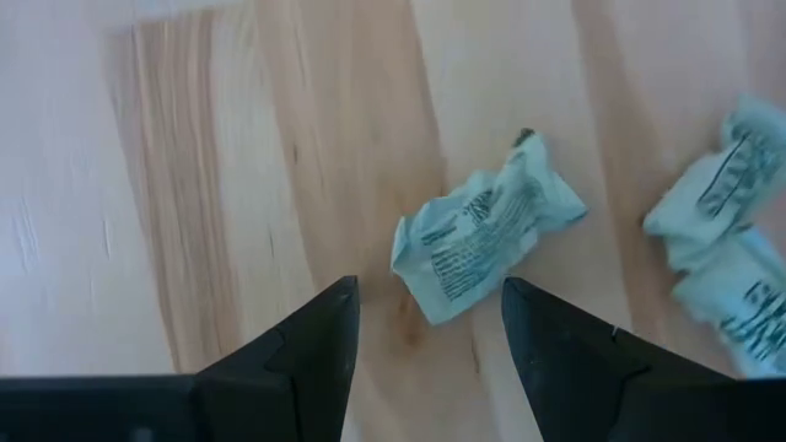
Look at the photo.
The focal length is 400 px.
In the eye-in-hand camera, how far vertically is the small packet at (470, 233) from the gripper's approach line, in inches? 0.7 up
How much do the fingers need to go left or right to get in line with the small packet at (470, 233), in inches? 0.4 right
